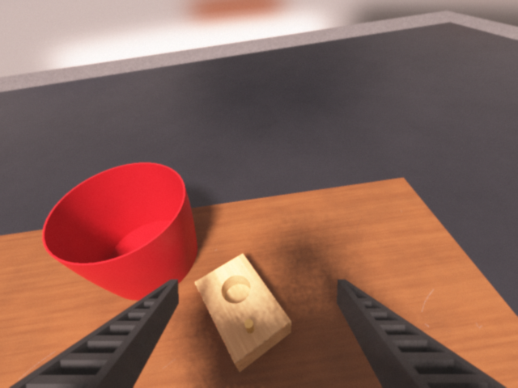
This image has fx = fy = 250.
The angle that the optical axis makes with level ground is 45 deg.
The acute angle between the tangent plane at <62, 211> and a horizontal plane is 88 deg.
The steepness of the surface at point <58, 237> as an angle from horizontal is 86 deg.
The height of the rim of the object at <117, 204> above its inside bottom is 2.6 inches.
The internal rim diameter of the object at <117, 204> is 3.6 inches.
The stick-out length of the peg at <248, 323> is 0.4 inches.
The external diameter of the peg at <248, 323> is 0.2 inches.
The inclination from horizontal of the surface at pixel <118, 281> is 84 deg.
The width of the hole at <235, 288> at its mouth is 0.8 inches.
